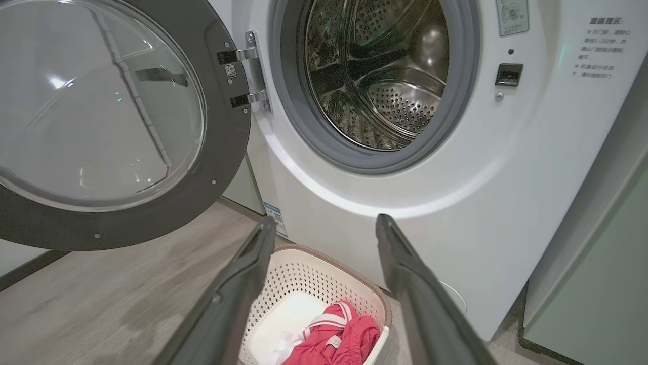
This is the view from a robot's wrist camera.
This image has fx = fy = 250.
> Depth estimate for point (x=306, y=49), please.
478 mm.
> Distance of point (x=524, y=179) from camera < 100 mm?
No.
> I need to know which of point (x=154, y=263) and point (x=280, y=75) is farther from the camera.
Point (x=154, y=263).
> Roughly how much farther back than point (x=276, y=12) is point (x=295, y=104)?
96 mm.
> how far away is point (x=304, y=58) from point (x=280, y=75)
72 mm.
